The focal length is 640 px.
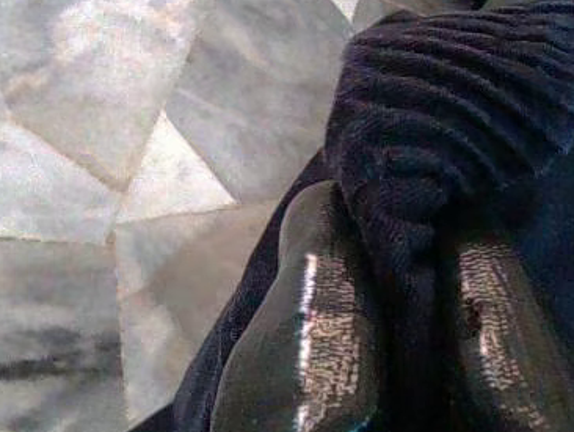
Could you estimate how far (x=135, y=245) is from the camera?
2.681 feet

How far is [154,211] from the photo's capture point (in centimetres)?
84.5

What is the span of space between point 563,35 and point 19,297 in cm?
74.7

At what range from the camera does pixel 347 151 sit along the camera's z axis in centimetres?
7.8

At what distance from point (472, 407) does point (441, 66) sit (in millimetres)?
42

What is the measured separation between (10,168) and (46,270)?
0.135 meters

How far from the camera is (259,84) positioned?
1.002m

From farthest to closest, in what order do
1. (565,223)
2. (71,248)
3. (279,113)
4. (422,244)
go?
(279,113)
(71,248)
(565,223)
(422,244)

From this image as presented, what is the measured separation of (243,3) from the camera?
3.466ft

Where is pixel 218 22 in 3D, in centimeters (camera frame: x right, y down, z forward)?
(-10.8, -31.1, 101.5)

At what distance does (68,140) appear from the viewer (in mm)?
835

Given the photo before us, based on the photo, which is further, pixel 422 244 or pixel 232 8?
pixel 232 8

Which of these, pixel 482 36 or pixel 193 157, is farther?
pixel 193 157

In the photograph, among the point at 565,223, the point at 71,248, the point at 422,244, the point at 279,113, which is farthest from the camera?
the point at 279,113

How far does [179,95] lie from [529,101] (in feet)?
2.914

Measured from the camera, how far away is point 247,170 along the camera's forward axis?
0.929m

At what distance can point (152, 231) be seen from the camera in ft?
2.735

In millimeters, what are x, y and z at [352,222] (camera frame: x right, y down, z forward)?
(8, 1, 74)

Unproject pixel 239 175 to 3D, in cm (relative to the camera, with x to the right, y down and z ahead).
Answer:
(-6.7, -6.0, 92.0)

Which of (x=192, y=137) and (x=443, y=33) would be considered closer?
(x=443, y=33)

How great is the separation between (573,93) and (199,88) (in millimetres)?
905

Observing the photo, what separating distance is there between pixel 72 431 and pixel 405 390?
718 millimetres

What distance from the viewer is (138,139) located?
0.874m
